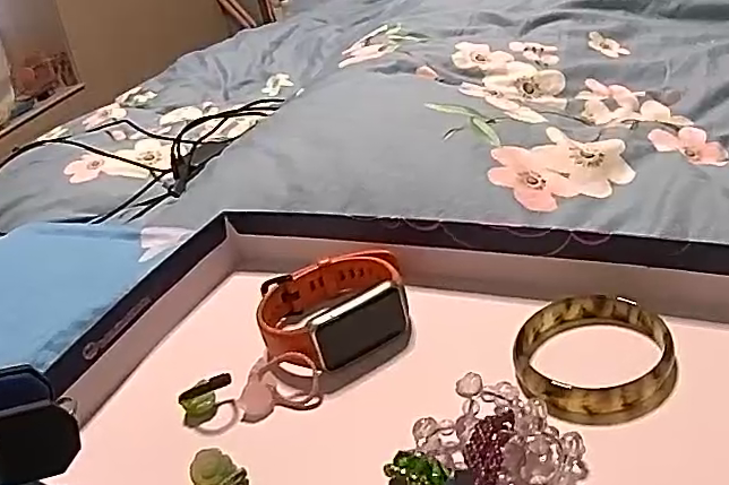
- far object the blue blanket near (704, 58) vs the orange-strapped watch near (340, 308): The blue blanket
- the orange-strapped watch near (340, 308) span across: 61 millimetres
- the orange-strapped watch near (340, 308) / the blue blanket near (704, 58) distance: 785 millimetres
